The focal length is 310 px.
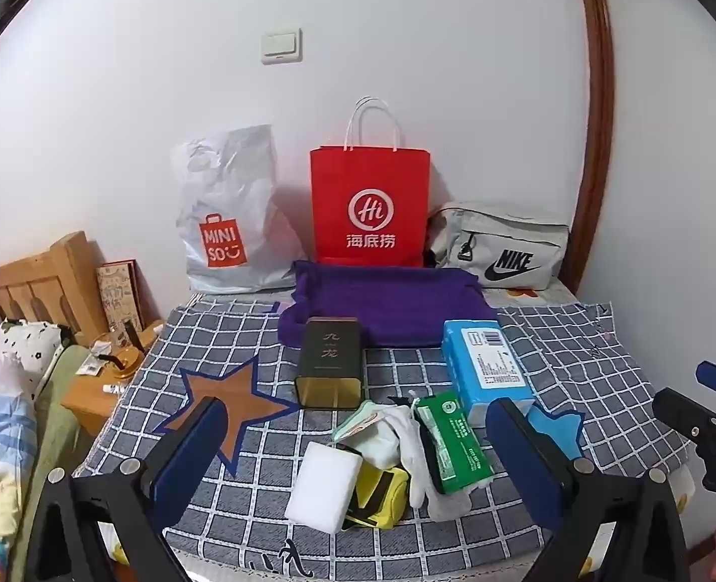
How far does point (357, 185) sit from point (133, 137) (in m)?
0.60

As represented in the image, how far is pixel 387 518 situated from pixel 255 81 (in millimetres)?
785

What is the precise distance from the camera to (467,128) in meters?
0.61

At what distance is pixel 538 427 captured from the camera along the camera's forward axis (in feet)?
1.10

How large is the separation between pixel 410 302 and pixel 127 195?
0.78 meters

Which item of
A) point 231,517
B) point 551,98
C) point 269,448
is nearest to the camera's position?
point 231,517

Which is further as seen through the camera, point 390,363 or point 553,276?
point 553,276

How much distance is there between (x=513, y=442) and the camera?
0.08 metres

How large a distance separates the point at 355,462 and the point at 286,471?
0.10 meters

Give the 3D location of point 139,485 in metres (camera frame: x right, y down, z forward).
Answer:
(-0.058, 0.050, 0.053)

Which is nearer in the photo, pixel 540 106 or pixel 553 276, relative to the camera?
pixel 540 106

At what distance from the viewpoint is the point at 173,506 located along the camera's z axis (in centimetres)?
5.9

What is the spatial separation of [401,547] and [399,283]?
0.49 m

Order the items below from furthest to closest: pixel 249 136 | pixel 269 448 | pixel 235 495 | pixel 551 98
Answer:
1. pixel 551 98
2. pixel 249 136
3. pixel 269 448
4. pixel 235 495

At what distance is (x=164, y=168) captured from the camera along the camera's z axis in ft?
2.02

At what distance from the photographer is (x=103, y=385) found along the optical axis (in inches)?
21.48

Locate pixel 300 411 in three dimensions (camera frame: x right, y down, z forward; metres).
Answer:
(-0.074, 0.153, 0.367)

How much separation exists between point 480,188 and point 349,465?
67.8 cm

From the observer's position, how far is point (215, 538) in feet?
0.67

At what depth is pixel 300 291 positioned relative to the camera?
0.55m

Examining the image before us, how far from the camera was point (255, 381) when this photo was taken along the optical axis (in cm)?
40.6

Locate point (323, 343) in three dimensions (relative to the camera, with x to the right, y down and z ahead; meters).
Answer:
(-0.044, 0.068, 0.391)

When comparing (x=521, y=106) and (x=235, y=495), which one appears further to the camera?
(x=521, y=106)
